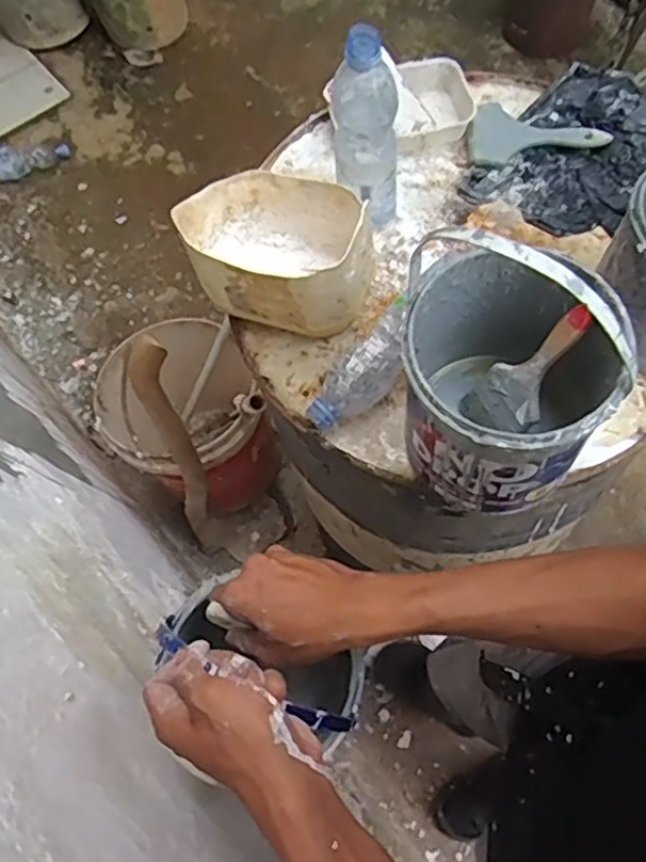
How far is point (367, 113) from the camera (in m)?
0.697
